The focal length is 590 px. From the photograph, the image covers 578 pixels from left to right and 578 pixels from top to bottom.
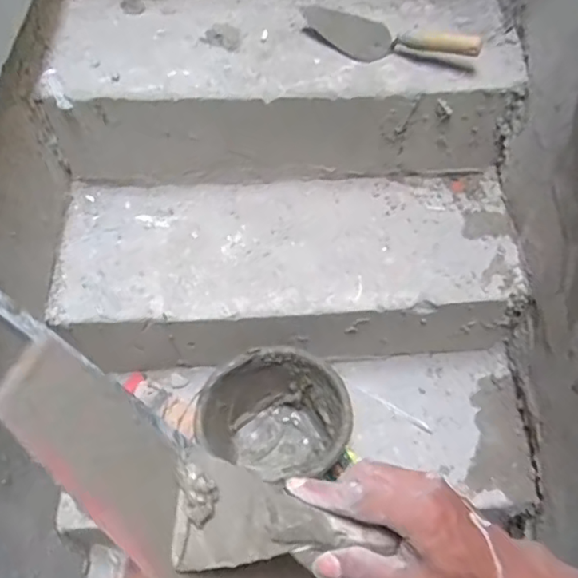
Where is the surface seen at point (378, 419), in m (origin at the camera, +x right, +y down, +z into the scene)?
(0.163, 0.239, 1.077)

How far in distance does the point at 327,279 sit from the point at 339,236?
90 mm

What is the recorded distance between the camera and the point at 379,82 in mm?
952

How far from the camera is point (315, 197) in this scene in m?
1.089

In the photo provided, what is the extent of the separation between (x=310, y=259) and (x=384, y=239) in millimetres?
140

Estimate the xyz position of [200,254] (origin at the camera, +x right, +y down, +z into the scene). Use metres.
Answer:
(-0.158, -0.062, 1.053)

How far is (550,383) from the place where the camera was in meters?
0.912

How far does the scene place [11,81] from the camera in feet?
2.783

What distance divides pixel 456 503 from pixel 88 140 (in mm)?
901

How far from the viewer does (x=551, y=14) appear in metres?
0.882

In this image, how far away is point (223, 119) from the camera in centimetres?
105.0

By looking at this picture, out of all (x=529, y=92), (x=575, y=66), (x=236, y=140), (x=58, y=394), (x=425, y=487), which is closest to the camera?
(x=58, y=394)

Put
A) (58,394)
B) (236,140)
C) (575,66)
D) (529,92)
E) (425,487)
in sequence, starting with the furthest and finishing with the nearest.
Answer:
1. (236,140)
2. (529,92)
3. (575,66)
4. (425,487)
5. (58,394)

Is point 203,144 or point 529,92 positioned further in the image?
point 203,144

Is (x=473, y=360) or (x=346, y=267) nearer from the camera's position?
(x=346, y=267)

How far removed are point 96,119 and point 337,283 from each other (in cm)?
50.2

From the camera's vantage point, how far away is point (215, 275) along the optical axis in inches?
40.62

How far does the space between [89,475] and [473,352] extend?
3.173 feet

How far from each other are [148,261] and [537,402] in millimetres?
705

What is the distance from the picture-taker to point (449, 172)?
1124 mm

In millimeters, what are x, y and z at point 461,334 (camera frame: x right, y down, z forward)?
(318, 84, 1081)

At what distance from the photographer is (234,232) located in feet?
3.523
